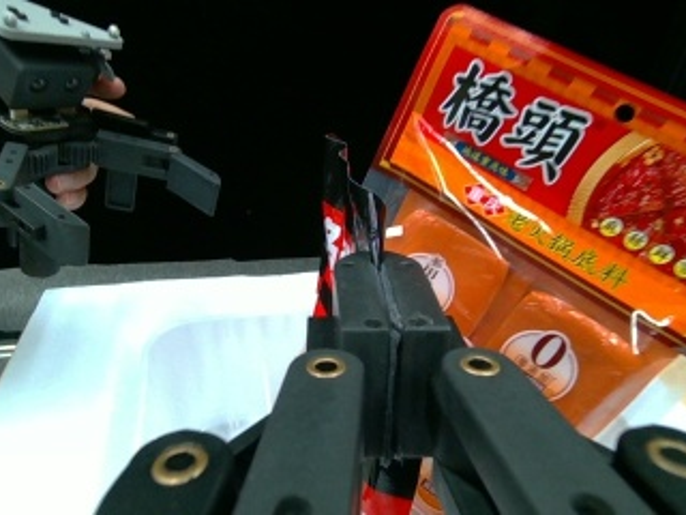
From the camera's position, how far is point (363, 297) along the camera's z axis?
92mm

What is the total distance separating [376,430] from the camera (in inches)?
3.23

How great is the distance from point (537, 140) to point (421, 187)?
0.06 meters

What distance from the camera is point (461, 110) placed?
228 millimetres

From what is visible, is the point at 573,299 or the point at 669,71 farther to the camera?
the point at 669,71

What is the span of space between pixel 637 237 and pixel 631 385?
67mm

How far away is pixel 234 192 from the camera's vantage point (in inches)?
46.00

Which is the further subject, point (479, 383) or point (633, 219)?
point (633, 219)

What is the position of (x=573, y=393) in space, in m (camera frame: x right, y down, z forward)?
(0.108, 0.064, 0.220)

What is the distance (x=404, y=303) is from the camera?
0.293ft

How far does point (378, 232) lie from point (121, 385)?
0.29 m

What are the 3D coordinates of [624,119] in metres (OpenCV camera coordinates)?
(0.119, -0.059, 0.198)

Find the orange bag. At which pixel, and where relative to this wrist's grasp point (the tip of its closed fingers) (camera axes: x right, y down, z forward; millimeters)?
(569, 181), offset (97, -42, 103)

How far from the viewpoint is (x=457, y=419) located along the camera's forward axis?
6.6 centimetres

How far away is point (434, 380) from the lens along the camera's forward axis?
7.7 centimetres

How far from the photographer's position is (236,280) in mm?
453

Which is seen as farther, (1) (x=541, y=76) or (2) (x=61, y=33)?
(2) (x=61, y=33)

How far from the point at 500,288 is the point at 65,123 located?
0.850 feet
